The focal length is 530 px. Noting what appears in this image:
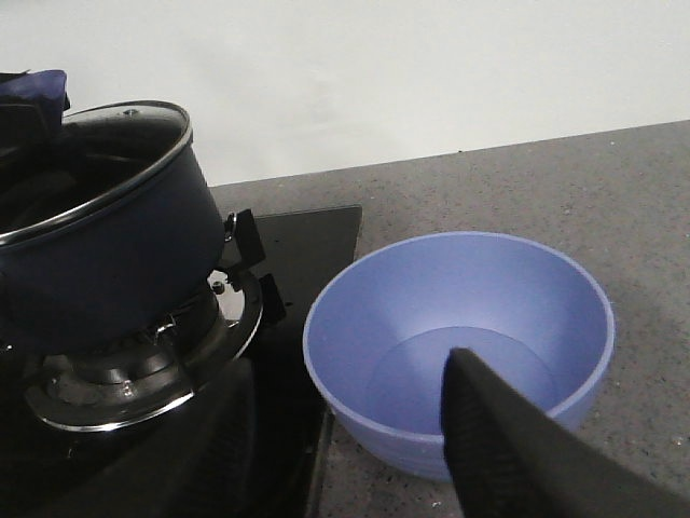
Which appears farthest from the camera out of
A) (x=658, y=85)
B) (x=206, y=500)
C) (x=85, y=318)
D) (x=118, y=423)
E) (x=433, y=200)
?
(x=658, y=85)

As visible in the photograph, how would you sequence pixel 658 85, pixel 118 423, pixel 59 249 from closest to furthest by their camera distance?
pixel 59 249 → pixel 118 423 → pixel 658 85

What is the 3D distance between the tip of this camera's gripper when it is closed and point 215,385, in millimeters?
33

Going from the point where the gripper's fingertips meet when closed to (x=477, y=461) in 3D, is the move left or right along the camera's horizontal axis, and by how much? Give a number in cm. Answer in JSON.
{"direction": "right", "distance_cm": 2.2}

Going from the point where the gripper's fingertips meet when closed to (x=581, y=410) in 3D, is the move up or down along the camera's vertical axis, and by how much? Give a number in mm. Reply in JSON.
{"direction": "down", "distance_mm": 35}

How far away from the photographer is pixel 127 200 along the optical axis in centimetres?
27.4

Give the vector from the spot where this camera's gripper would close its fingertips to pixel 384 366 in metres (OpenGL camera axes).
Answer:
(0.021, -0.041, -0.208)

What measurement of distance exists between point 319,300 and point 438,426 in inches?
3.70

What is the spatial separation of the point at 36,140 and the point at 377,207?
297mm

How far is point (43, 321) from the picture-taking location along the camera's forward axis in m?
0.289

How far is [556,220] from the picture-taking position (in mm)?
441

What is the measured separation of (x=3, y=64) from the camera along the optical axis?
568 millimetres

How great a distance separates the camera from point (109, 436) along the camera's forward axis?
1.085 feet

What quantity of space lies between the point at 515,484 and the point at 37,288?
27.4 centimetres

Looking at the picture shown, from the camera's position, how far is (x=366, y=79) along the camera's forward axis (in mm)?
558

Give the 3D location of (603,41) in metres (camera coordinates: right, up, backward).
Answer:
(0.251, 0.204, -0.527)

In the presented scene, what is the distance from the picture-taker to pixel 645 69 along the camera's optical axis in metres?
0.540

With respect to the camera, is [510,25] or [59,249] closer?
[59,249]

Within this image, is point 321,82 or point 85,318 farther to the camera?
point 321,82

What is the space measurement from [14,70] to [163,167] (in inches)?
16.09

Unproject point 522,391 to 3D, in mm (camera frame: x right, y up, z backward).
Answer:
(96, -79, -293)

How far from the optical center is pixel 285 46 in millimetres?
544

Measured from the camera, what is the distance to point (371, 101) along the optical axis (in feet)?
1.873

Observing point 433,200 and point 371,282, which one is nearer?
point 371,282

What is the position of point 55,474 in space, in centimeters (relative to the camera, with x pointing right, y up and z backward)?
(-17.4, -13.4, -31.5)

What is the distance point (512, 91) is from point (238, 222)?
1.078 feet

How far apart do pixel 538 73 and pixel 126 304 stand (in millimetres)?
458
